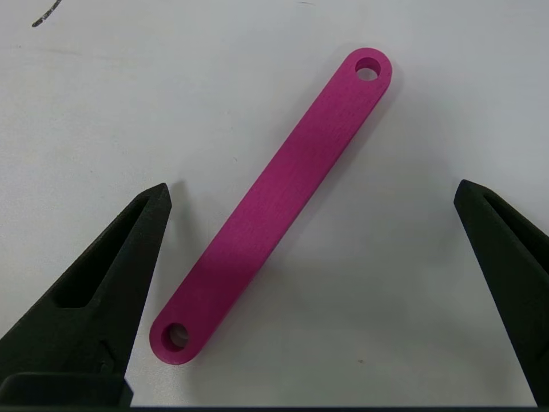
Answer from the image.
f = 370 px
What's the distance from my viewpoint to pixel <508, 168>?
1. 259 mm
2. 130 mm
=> 2
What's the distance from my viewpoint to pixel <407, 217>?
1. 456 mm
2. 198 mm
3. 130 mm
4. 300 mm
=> 3
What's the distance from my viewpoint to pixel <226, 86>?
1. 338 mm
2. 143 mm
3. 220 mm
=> 2
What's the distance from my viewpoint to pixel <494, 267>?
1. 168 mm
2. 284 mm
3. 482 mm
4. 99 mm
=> 4
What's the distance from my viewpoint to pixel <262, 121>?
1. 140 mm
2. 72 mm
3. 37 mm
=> 1
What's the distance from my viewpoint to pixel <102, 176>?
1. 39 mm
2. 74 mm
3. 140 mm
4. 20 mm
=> 3
